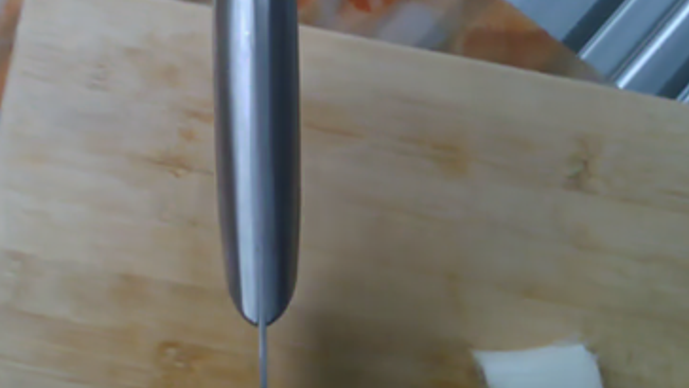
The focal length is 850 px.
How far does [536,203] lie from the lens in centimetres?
30.8

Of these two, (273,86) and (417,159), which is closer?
(273,86)

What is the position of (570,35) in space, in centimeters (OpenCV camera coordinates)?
(8.6, -6.0, 33.2)

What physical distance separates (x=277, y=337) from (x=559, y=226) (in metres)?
0.11

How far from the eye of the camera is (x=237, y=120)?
0.16m

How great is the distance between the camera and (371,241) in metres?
0.30

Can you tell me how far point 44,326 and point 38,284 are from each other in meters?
0.01

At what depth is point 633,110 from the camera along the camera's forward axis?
12.27 inches

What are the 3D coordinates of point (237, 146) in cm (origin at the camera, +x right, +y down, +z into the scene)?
(-2.0, -0.9, 15.8)

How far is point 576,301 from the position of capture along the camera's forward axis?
30.8cm

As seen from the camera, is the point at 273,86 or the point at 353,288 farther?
the point at 353,288

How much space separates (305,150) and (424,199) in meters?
0.04

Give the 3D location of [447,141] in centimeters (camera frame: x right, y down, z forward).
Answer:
(3.6, -1.9, 30.5)

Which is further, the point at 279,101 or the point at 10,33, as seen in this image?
the point at 10,33

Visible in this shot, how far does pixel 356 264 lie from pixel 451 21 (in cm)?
10.0

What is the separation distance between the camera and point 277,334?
0.980 ft

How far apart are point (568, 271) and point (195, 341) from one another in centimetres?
13.3

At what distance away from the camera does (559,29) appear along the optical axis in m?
0.33

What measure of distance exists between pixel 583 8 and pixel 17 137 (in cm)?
21.5

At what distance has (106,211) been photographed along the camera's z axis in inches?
11.58

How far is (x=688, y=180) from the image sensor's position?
31.3 centimetres
